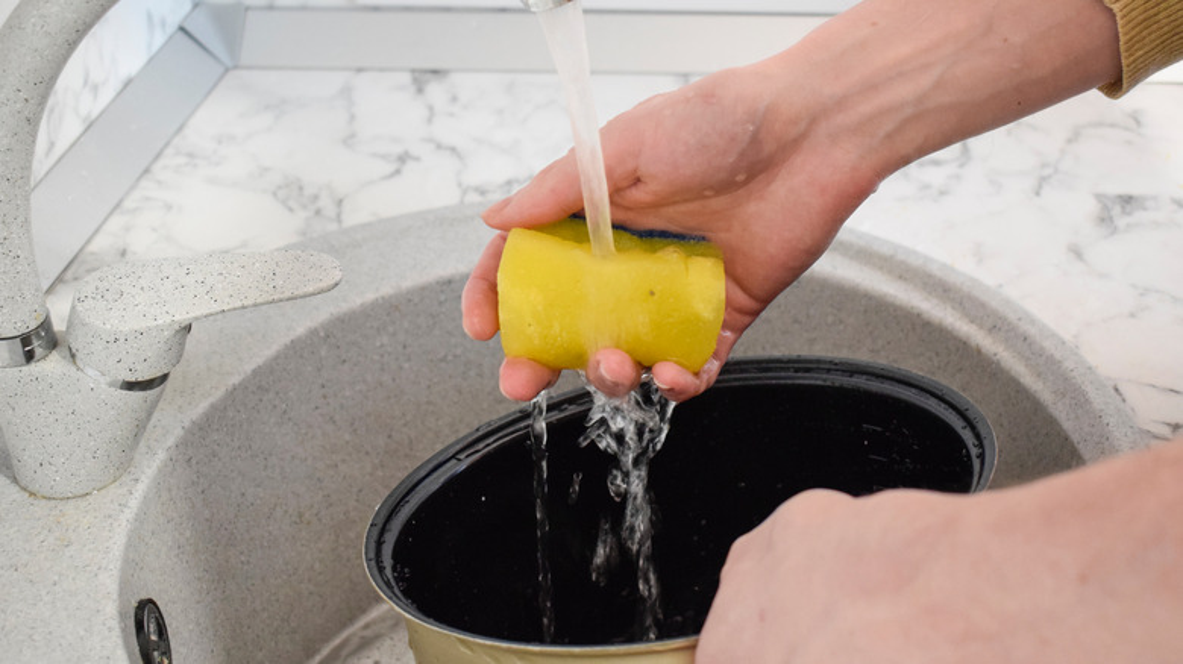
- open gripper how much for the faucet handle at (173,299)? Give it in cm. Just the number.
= 3.3
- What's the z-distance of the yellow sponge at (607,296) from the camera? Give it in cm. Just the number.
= 59.5
